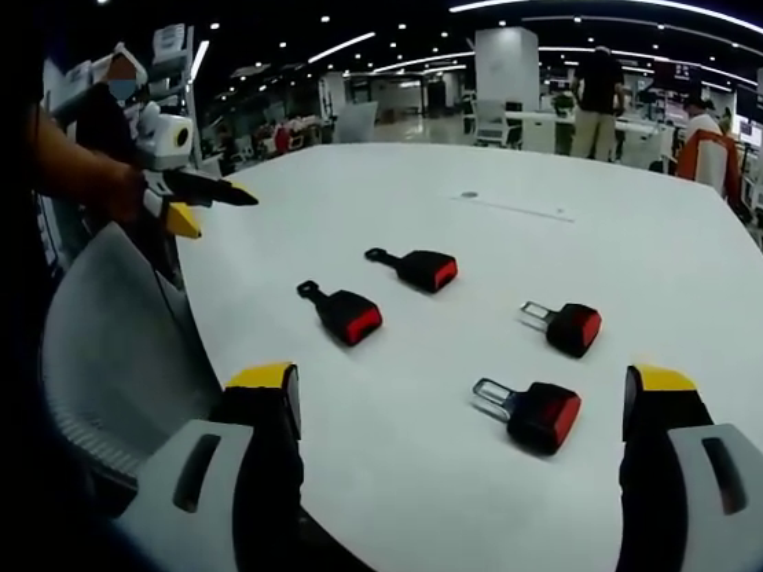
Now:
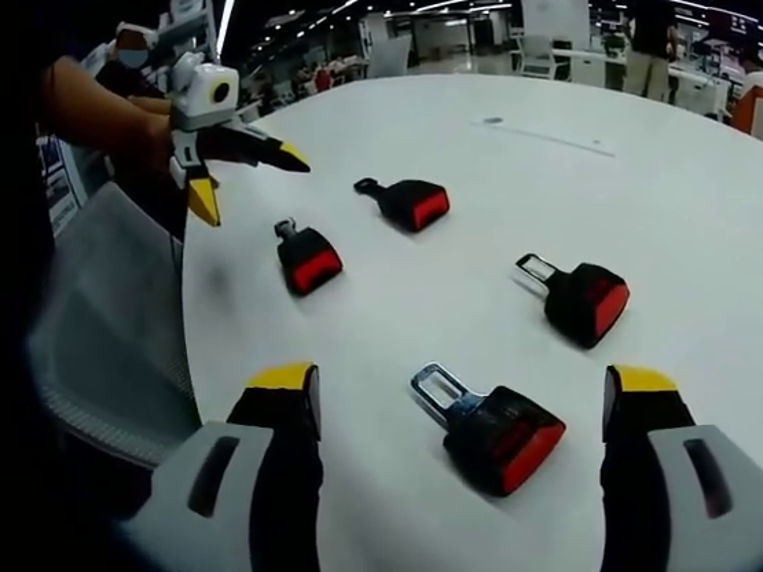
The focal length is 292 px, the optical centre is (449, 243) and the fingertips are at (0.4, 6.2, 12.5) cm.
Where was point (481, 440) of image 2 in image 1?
[534, 414]
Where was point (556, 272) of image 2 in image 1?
[549, 312]
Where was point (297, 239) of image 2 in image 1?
[336, 299]
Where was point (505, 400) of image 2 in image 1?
[541, 390]
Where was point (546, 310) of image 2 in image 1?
[547, 336]
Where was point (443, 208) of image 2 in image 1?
[453, 273]
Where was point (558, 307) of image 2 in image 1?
[556, 334]
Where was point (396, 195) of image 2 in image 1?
[413, 264]
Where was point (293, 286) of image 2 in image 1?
[342, 339]
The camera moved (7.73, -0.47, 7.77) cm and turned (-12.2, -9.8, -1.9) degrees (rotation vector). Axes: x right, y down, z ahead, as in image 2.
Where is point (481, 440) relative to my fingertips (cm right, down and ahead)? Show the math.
Same point in image 1: (534, 414)
Lens distortion: too large to triangulate
Depth by eye ≈ 11.5 cm
Right of the camera ≈ 1.5 cm
Down from the camera ≈ 9.4 cm
Offset = (right, down, depth) - fingertips = (1.5, 9.4, 11.5) - (0.4, 6.2, 12.5) = (1.1, 3.2, -1.0) cm
If I closed now, would that point be between the fingertips? no
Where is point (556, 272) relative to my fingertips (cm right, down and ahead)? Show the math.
Same point in image 1: (549, 312)
Lens distortion: too large to triangulate
Depth by eye ≈ 21.0 cm
Right of the camera ≈ 8.1 cm
Down from the camera ≈ 2.2 cm
Offset = (right, down, depth) - fingertips = (8.1, 2.2, 21.0) - (0.4, 6.2, 12.5) = (7.7, -4.0, 8.5) cm
If I closed now, would that point be between the fingertips? no
